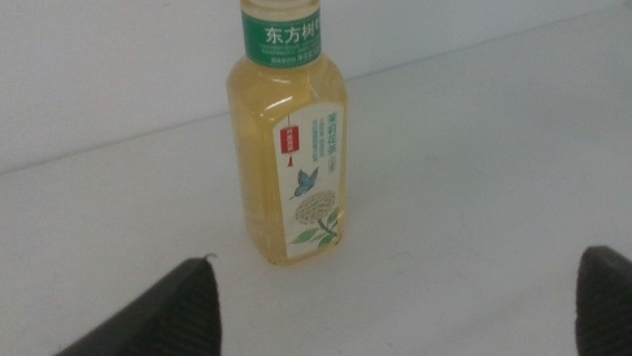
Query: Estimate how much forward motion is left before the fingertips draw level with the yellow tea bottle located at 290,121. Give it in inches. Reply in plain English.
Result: Along the tool axis, the yellow tea bottle located at 290,121 sits beyond the tool tip by 8.0 in.
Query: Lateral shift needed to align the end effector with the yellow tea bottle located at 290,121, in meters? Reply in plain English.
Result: For the fingers to line up with the yellow tea bottle located at 290,121, the hand should shift 0.052 m to the left.
